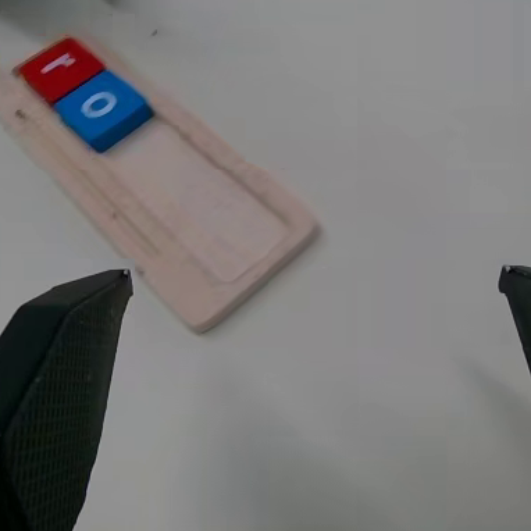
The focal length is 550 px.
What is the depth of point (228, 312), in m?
0.191
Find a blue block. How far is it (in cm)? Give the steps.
Pixel: (106, 107)
Edges: (74, 131), (133, 89)
Size in pixels = √((133 − 74)² + (131 − 89)²) = 72 px
Real size ≈ 3.2 cm
Distance = focal length × real size / size in pixels = 550 × 3.2 / 72 = 24.4 cm
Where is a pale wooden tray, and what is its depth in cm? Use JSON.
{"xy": [205, 223], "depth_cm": 20.8}
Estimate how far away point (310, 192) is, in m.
0.214
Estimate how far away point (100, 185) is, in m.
0.224
